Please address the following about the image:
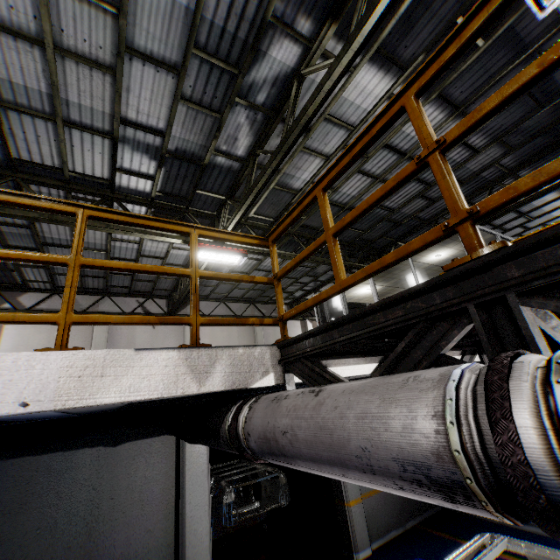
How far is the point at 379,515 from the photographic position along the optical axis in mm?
7129

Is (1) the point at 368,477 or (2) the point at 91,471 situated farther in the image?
(2) the point at 91,471

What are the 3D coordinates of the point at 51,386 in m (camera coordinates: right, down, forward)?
(-1.58, 0.73, 1.93)

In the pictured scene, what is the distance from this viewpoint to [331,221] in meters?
2.53

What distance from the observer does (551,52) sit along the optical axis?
1262 mm

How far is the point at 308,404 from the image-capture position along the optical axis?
163 cm

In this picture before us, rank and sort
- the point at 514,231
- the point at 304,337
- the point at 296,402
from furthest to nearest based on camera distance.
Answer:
the point at 514,231 > the point at 304,337 > the point at 296,402

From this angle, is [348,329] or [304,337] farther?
[304,337]

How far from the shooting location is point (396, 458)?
42.1 inches

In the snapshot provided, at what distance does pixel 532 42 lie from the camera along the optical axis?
17.3 feet

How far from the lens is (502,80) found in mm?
5910

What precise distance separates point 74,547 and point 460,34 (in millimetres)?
7524

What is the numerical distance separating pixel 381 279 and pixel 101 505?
9590 millimetres

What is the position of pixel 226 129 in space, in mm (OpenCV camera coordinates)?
(-1178, -3304, 6129)

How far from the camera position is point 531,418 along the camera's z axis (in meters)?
0.76

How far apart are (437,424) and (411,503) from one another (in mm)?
9402

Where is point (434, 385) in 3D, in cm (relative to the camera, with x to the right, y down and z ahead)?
(58, 40, 105)

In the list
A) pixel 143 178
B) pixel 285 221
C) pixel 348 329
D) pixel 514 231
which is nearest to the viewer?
pixel 348 329

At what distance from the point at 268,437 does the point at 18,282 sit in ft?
46.3

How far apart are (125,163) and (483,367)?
776 cm

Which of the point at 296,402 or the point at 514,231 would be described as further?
the point at 514,231

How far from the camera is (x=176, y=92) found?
17.1 feet

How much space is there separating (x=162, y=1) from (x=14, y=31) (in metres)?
2.24
